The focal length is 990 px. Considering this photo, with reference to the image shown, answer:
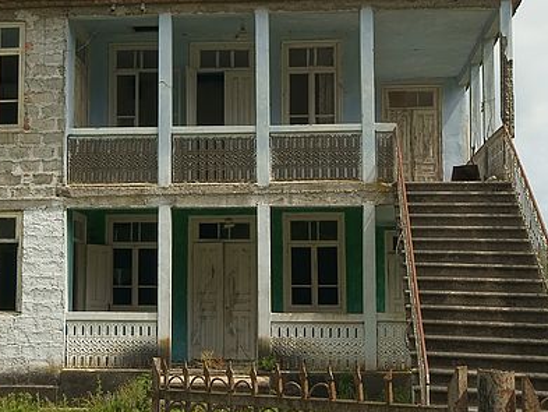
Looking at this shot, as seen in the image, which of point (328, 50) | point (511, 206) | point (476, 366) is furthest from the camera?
point (328, 50)

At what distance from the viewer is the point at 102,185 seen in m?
15.8

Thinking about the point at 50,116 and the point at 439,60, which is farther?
the point at 439,60

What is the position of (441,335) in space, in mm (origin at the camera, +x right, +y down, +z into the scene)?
(2120, 1653, 12786)

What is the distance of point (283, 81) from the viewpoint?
58.9 feet

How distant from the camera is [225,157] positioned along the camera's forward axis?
15932mm

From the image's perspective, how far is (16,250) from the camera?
1587cm

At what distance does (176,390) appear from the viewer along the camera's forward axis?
544 centimetres

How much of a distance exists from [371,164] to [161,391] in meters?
10.6

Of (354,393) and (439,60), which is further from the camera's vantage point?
(439,60)

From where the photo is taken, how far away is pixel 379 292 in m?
17.6

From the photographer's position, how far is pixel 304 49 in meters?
18.0

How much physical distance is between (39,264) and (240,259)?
12.6 ft

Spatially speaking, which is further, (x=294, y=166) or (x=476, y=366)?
(x=294, y=166)

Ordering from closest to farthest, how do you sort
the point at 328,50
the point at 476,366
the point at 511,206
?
the point at 476,366 < the point at 511,206 < the point at 328,50

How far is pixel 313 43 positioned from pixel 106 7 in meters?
3.97

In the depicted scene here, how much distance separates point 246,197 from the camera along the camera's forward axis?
15.7 m

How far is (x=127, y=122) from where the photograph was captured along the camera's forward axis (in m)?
17.8

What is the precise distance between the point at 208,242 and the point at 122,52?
3.82m

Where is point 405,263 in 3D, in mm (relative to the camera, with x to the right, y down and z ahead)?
(1834, 805, 14091)

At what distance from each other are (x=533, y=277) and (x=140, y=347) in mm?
6012

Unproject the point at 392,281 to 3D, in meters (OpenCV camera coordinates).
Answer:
(2.06, 1.32, 17.51)

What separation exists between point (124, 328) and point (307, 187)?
3662mm
